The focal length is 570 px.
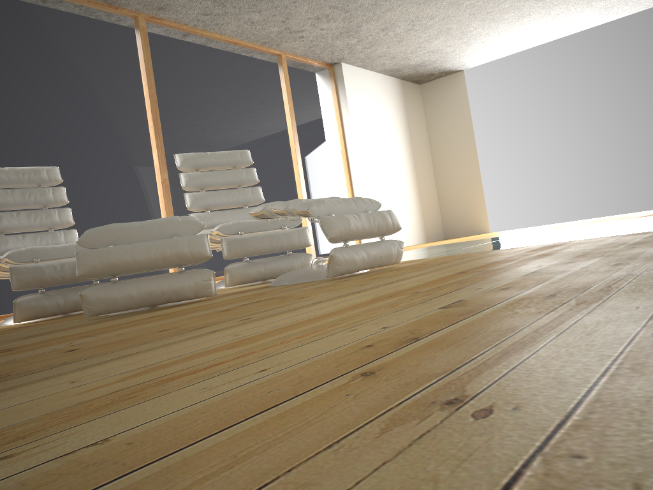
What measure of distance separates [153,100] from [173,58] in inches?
21.2

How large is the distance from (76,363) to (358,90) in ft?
21.9

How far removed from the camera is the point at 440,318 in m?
1.00

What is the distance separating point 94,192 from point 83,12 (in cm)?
148

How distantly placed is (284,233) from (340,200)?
649mm

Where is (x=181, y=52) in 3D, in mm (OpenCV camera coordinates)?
(-1368, -1653, 5330)

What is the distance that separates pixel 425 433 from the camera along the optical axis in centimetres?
44

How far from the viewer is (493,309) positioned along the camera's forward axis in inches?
40.0

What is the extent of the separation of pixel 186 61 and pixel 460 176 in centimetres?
470

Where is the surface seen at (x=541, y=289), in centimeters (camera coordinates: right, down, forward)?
(45, 13, 118)

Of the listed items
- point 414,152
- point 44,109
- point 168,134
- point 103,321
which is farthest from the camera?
point 414,152

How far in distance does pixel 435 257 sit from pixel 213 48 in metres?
3.54

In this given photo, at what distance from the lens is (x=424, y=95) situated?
8.82 metres

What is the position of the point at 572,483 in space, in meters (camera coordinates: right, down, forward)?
(0.14, 0.15, 0.32)

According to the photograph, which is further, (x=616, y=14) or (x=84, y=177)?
(x=616, y=14)

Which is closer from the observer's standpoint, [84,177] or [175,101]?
[84,177]

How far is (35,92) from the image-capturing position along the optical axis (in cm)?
417

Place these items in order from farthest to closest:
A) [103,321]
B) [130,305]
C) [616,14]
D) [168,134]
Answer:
[616,14] > [168,134] > [130,305] > [103,321]

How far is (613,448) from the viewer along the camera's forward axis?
36 cm

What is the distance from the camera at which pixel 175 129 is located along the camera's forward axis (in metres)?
5.14

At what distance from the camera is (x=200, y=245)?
252cm

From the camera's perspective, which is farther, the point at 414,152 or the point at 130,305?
the point at 414,152

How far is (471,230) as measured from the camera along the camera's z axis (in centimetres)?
850
